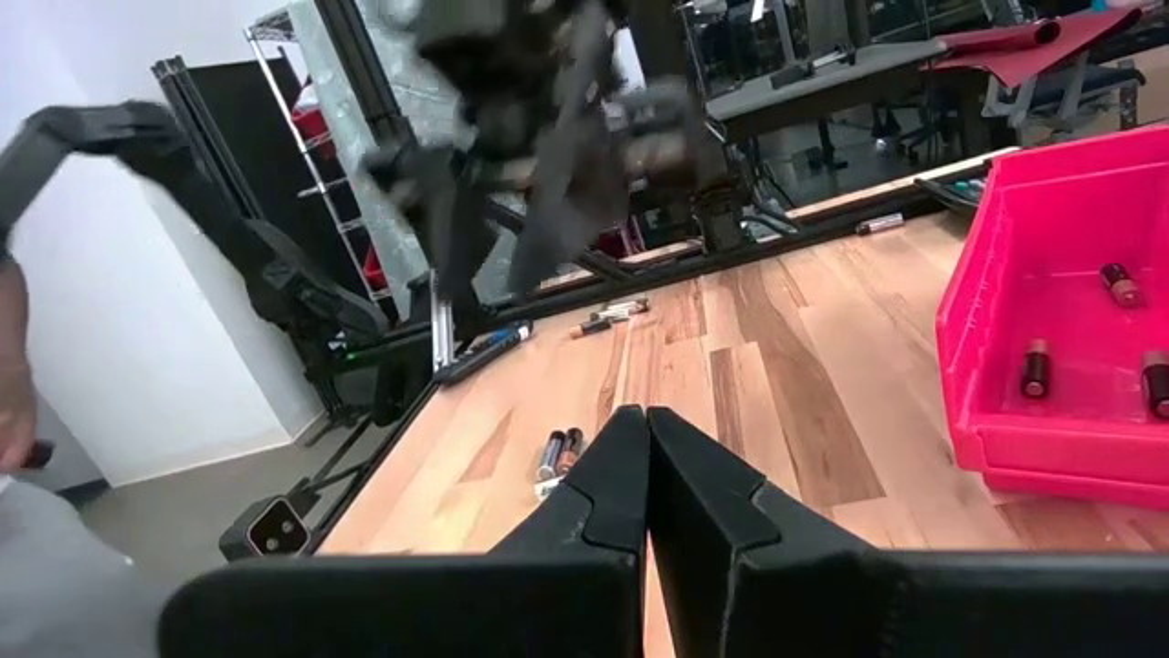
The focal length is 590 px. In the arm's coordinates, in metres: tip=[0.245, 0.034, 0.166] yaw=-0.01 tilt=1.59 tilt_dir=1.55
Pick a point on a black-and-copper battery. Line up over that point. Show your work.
Black-and-copper battery: pixel (1036, 364)
Going straight down, the gripper lands: below the picture
Gap right in the picture ≈ 0.222 m
Gap up in the picture ≈ 0.238 m
Picture right, in the arm's axes = (cos(yaw), sin(yaw)) = (cos(-0.01), sin(-0.01)) = (1.000, -0.010)
Picture up, in the arm's axes = (-sin(yaw), cos(yaw)) = (0.010, 1.000)
Move = gap right · picture right + gap up · picture up = 0.222 · (1.000, -0.010) + 0.238 · (0.010, 1.000) = (0.224, 0.236) m
New position = tip + move = (0.245, 0.034) + (0.224, 0.236) = (0.469, 0.270) m
Distance to move = √(0.224² + 0.236²) = 0.325 m
Lined up to begin with (within 0.02 m)? 0.325 ≥ 0.02, so no
